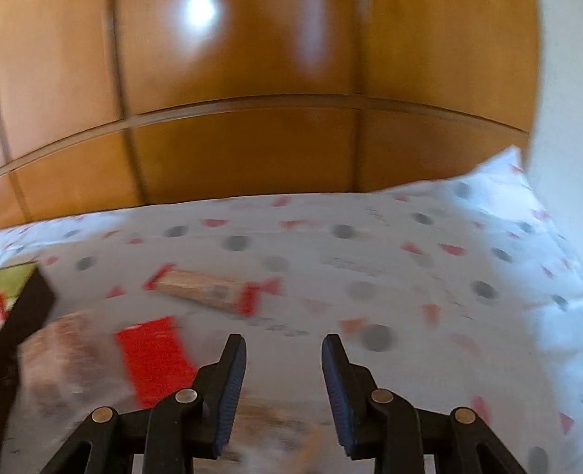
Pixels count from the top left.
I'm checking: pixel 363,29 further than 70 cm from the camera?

No.

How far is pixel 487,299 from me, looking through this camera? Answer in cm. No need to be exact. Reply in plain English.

The range from the camera to pixel 487,299 is 26 cm.

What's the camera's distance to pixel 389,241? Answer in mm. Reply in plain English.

Pixel 389,241 has a depth from the camera of 350 mm.

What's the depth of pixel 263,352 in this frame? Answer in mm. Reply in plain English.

Pixel 263,352 sits 219 mm from the camera.

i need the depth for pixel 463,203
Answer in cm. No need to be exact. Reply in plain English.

Relative to the camera, pixel 463,203 sits at a depth of 44 cm.

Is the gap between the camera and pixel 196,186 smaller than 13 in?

No.

